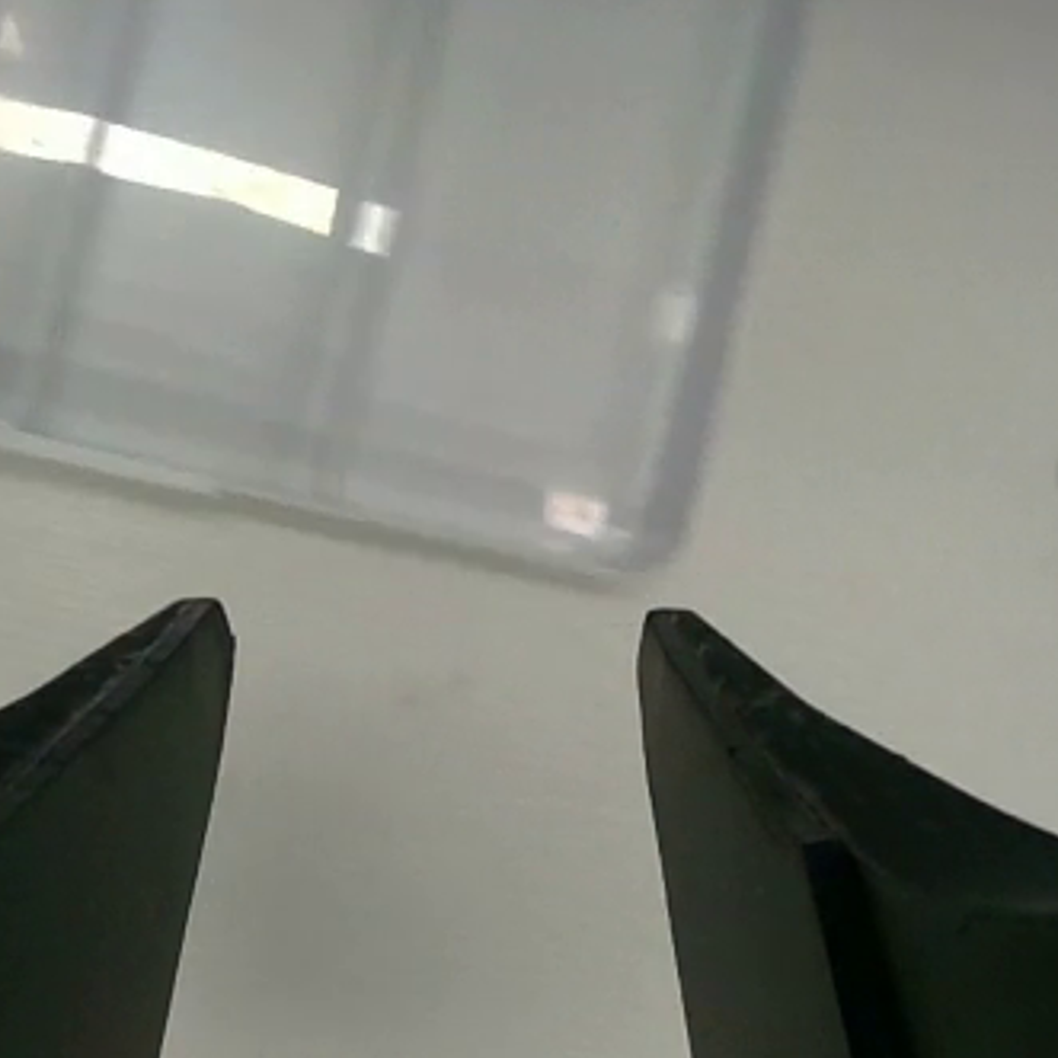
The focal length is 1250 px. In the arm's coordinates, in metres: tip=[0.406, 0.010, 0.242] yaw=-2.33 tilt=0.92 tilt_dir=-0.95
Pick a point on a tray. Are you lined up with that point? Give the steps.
Tray: pixel (397, 7)
Spot straight below the gripper: (273, 555)
Gap right in the image ≈ 0.033 m
Gap up in the image ≈ 0.160 m
Image right, in the arm's axes = (cos(yaw), sin(yaw)) = (cos(-2.33), sin(-2.33)) = (-0.688, -0.725)
Image up, in the arm's axes = (-sin(yaw), cos(yaw)) = (0.725, -0.688)
Move = gap right × image right + gap up × image up = 0.033 × (-0.688, -0.725) + 0.160 × (0.725, -0.688) = (0.093, -0.134) m
Target = tip + move = (0.406, 0.010) + (0.093, -0.134) = (0.499, -0.124) m
Distance to move = √(0.093² + (-0.134)²) = 0.163 m
Lined up (within 0.02 m)? 0.163 ≥ 0.02, so no
